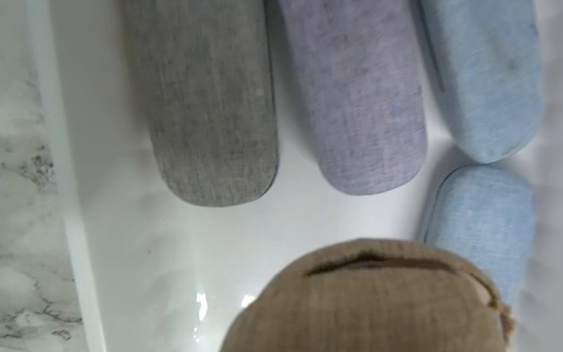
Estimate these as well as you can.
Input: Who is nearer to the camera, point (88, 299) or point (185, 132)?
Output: Point (88, 299)
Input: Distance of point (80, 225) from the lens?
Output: 15.6 cm
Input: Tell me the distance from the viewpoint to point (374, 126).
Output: 18.5 cm
